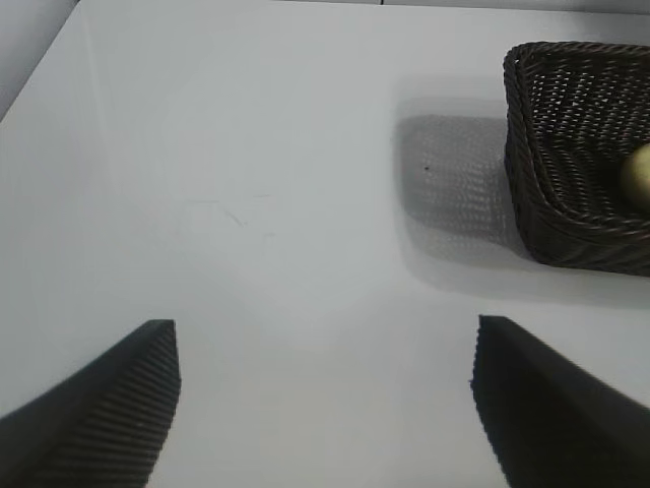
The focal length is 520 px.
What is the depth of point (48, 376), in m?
0.347
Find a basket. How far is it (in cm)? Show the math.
Location: (579, 96)
Edges: (577, 43), (577, 267)
Size in pixels = 267 - 43 = 224 px
True size ≈ 18.5 cm
Depth = focal length · true size / size in pixels = 520 · 18.5 / 224 = 42.9 cm
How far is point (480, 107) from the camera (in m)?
0.540
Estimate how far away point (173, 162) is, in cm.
47.5
